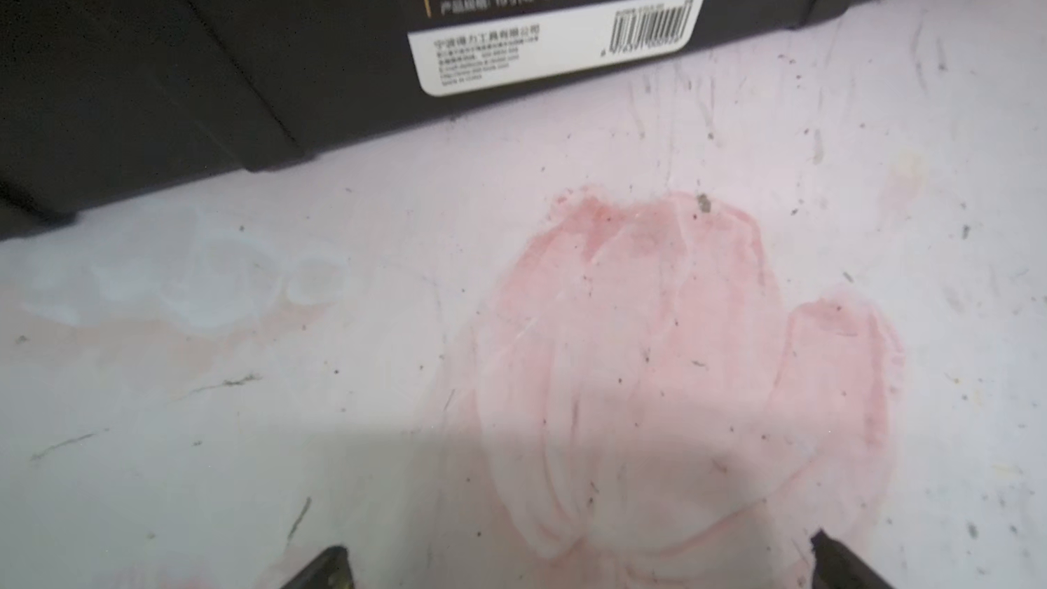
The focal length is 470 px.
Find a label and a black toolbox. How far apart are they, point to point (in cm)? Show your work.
Label: at (563, 34), depth ≈ 12.9 cm
Black toolbox: at (211, 3), depth ≈ 9.8 cm
Offset in the image plane ≈ 7.3 cm
Depth offset = 12.9 - 9.8 = 3.1 cm
Distance = √(offset in the image plane² + depth offset²) = √(7.3² + 3.1²) = 7.9 cm
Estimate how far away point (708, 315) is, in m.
0.129
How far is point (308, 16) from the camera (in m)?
0.106
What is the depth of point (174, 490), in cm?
11.2
